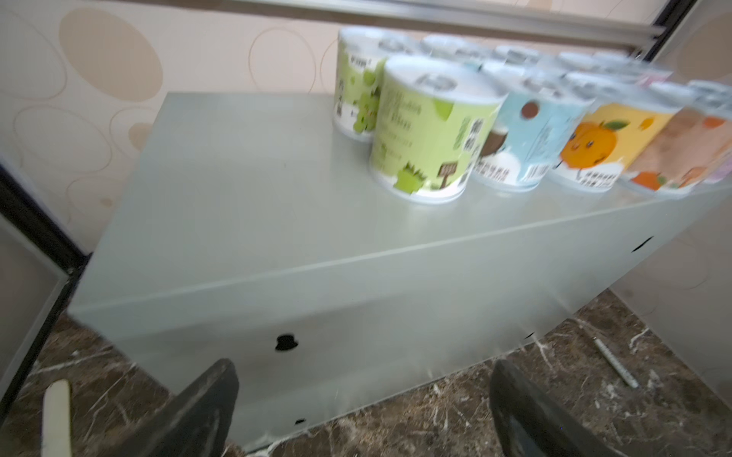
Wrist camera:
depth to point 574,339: 512 mm
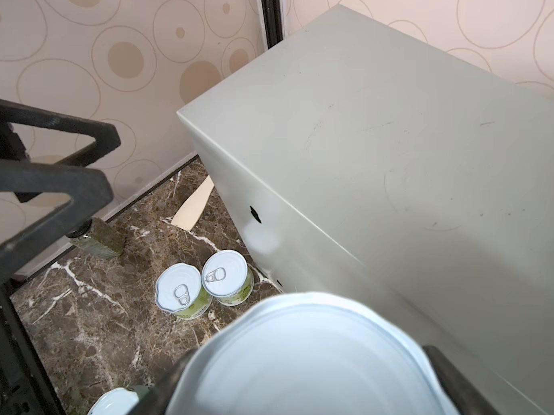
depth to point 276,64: 244 mm
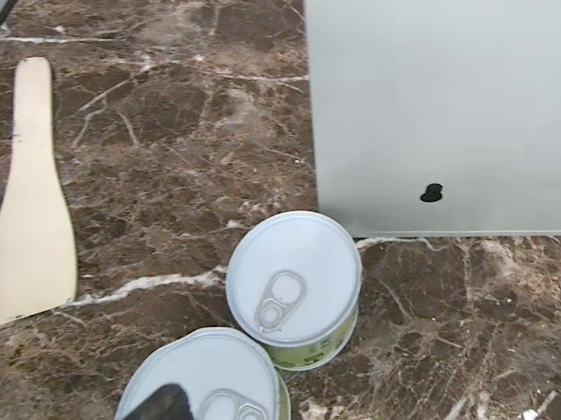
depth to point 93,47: 449 mm
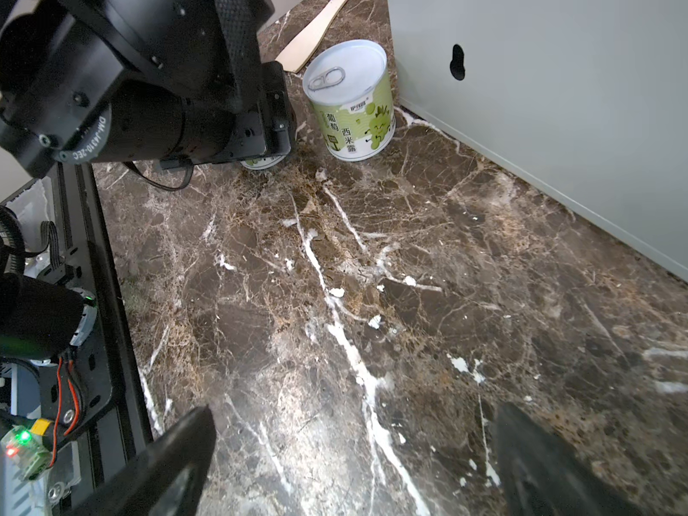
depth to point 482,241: 216 mm
